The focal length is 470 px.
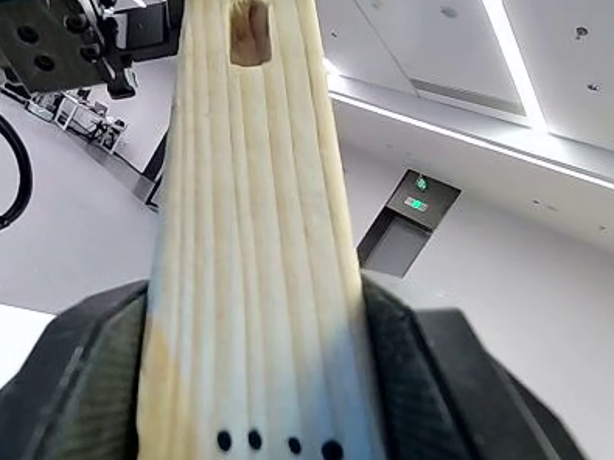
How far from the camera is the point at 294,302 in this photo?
89 millimetres

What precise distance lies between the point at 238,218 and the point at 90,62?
143mm

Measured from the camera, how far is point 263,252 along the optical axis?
0.094 meters

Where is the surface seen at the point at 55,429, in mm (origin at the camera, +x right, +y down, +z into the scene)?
(-32, 25, 57)

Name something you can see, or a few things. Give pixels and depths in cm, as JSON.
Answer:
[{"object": "stool leg", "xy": [246, 168], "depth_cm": 10.5}]

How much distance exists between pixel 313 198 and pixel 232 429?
4.9 cm

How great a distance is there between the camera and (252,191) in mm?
102

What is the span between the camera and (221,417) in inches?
3.09

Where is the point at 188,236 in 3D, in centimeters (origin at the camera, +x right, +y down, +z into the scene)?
(-2.5, 0.2, 9.7)

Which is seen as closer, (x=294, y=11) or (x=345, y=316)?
(x=345, y=316)

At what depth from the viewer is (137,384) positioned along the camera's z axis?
0.269 ft

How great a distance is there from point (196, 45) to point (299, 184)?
0.180 feet

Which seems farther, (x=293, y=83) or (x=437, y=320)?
(x=293, y=83)

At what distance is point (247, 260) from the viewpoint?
0.094m

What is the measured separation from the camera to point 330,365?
82mm

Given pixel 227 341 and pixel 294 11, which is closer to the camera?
pixel 227 341

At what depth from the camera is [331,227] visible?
0.098m
